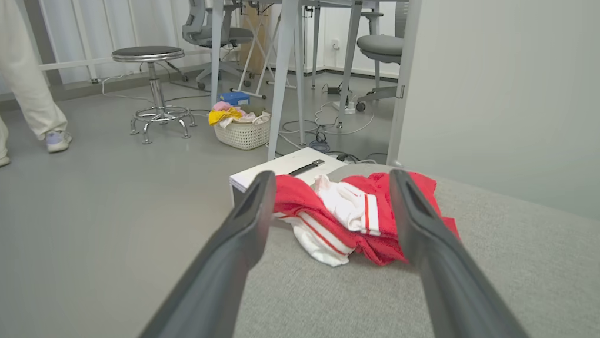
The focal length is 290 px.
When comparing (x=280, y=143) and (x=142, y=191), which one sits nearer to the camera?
(x=142, y=191)

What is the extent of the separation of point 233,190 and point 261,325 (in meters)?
0.652

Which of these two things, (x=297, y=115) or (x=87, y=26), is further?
(x=87, y=26)

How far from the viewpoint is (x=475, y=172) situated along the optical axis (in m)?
0.669

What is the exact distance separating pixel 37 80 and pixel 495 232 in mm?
1739

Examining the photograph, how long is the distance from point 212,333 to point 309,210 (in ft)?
0.920

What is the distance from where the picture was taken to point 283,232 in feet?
1.235

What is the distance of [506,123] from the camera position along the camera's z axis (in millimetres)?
586

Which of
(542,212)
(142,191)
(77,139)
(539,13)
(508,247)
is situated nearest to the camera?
(508,247)

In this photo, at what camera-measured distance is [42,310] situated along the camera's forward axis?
72.1 cm

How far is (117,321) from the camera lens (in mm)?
688

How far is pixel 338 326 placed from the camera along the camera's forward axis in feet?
0.837

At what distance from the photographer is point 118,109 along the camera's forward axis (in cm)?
220.2

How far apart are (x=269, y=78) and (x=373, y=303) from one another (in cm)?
282.3

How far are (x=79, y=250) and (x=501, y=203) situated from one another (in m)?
1.104

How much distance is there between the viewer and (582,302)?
249mm

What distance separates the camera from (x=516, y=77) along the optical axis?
1.775ft

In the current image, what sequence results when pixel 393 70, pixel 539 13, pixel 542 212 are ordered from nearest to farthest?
pixel 542 212 → pixel 539 13 → pixel 393 70

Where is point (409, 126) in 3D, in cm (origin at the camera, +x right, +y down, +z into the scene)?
(28.8, -11.1, 73.1)

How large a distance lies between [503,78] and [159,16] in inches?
113.03

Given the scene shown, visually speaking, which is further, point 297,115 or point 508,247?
point 297,115

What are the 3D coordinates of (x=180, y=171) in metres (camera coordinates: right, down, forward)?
(-0.534, 0.008, 1.325)

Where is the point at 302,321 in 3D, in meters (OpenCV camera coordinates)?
(0.002, 0.139, 0.264)
